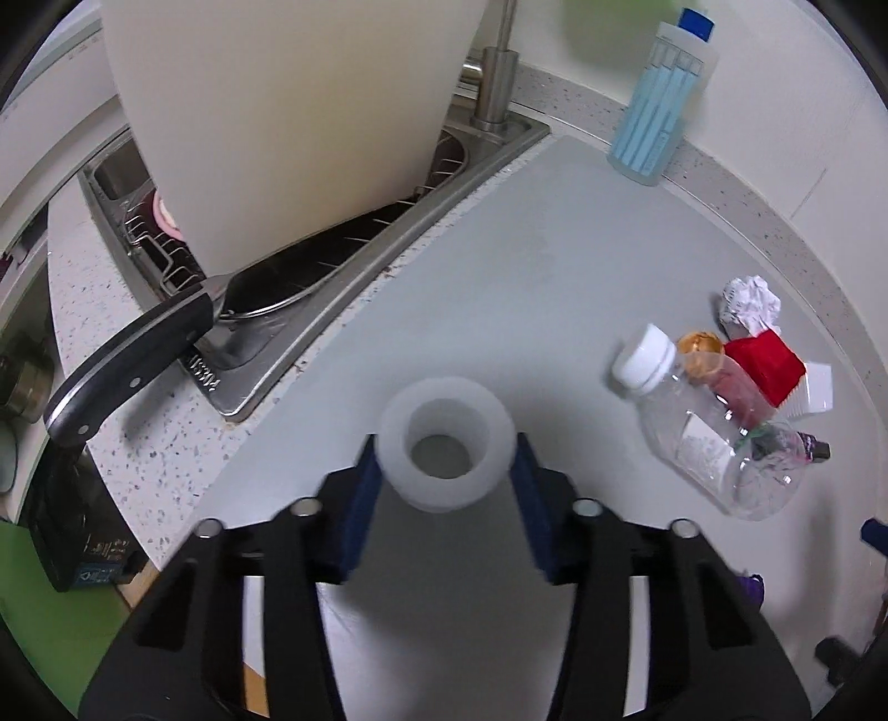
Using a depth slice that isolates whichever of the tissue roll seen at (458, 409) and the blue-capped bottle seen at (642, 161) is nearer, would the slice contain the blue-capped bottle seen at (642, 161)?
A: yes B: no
B
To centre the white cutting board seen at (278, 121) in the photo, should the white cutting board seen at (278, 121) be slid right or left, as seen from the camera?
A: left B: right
B
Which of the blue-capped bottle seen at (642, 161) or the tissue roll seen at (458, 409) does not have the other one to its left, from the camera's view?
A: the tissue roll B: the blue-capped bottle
A
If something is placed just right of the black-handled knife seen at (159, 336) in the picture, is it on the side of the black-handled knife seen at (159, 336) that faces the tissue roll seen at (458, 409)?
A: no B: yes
B
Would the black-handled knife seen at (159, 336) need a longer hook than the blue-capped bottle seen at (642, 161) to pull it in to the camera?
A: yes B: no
B
